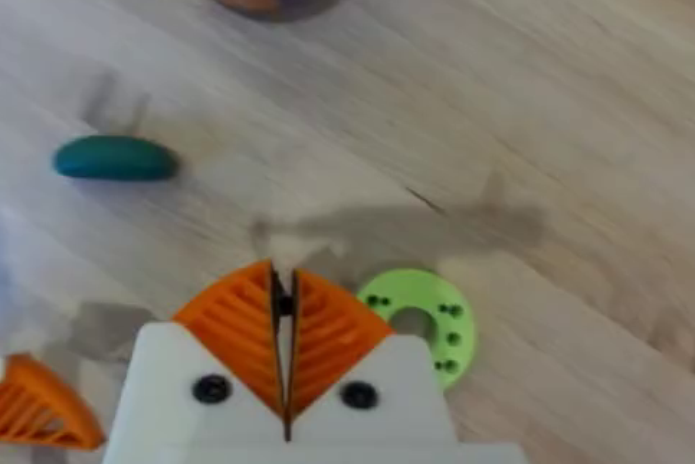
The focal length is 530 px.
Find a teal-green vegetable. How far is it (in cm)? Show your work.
Position in the image: (112, 157)
Edges: (57, 154), (178, 162)
Size in the image = √((178 − 57)² + (162 − 154)²) = 121 px
Actual size ≈ 8.5 cm
Distance = focal length × actual size ÷ size in the image = 530 × 8.5 ÷ 121 = 37.2 cm
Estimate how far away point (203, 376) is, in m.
0.139
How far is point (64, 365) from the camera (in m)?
0.411
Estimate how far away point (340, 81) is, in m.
0.391
